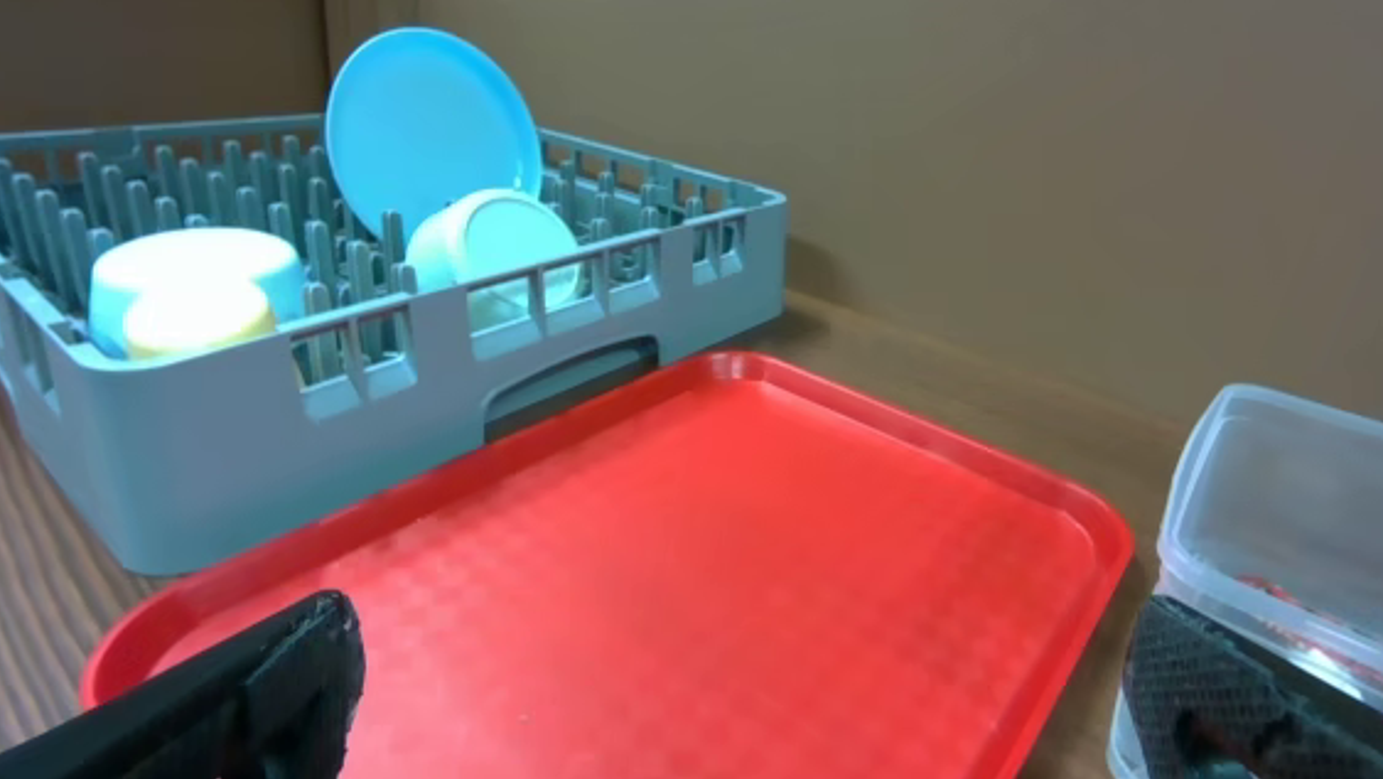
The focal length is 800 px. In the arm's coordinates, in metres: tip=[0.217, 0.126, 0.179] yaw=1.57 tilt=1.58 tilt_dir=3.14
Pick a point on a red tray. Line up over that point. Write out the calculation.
Red tray: pixel (738, 583)
Going straight down, the gripper lands: below the picture
Offset right in the picture ≈ 0.015 m
Offset up in the picture ≈ 0.223 m
Picture right, in the arm's axes = (cos(yaw), sin(yaw)) = (cos(1.57), sin(1.57)) = (0.001, 1.000)
Picture up, in the arm's axes = (-sin(yaw), cos(yaw)) = (-1.000, 0.001)
Move = offset right × picture right + offset up × picture up = 0.015 × (0.001, 1.000) + 0.223 × (-1.000, 0.001) = (-0.223, 0.015) m
Target = tip + move = (0.217, 0.126) + (-0.223, 0.015) = (-0.006, 0.141) m
Distance to move = √((-0.223)² + 0.015²) = 0.224 m
Lined up to begin with (within 0.02 m)? 0.224 ≥ 0.02, so no
